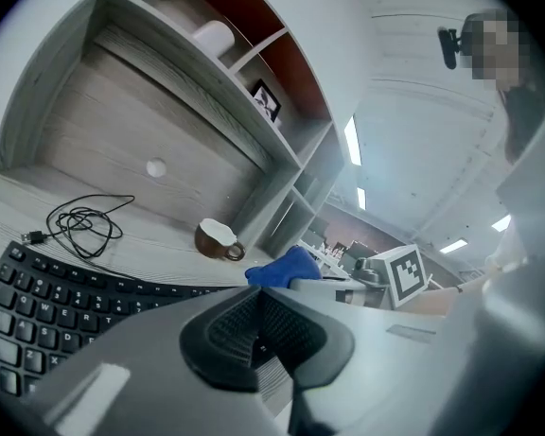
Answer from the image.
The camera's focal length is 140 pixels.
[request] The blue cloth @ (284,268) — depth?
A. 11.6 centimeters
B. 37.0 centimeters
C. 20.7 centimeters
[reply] C
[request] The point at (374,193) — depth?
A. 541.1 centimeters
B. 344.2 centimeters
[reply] B
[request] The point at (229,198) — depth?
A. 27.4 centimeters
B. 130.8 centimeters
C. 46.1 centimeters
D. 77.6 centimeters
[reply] C
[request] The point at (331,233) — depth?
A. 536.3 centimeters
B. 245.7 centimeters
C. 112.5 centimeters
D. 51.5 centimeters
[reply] A
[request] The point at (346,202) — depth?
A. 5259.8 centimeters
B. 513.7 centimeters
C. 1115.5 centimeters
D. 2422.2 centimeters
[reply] B
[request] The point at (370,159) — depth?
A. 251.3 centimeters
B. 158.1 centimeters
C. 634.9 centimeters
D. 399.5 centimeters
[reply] A
